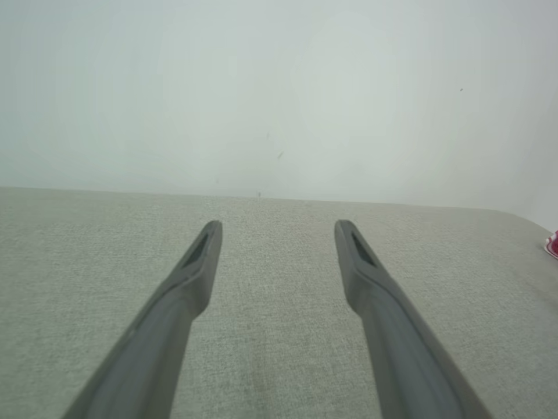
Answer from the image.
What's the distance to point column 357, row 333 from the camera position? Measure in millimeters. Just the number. 191
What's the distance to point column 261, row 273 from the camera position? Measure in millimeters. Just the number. 222
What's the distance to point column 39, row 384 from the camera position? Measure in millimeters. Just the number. 128
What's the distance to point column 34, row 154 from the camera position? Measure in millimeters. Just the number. 444
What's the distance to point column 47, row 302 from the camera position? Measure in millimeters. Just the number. 165
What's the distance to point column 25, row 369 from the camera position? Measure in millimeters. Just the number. 132
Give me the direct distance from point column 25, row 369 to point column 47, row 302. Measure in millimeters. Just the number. 43
